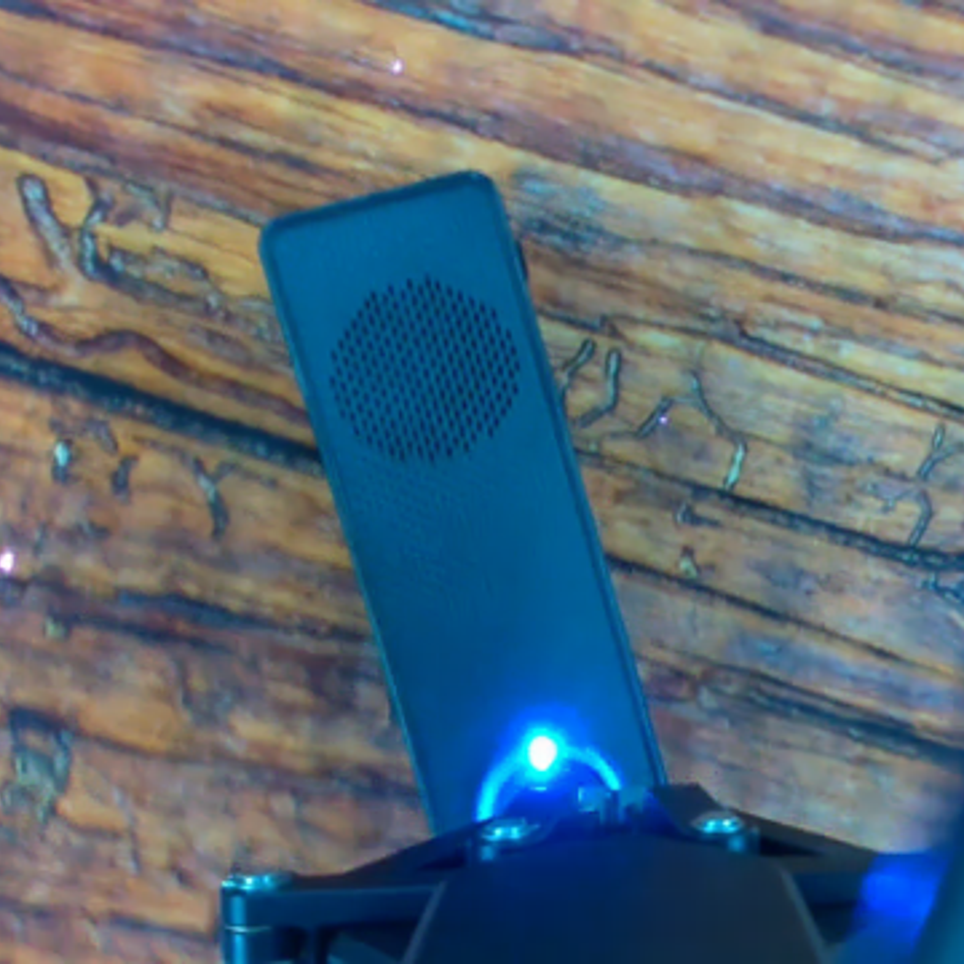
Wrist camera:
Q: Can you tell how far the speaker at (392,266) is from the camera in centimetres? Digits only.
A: 29
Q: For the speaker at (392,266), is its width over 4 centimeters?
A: Yes
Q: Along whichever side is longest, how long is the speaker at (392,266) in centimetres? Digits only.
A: 13
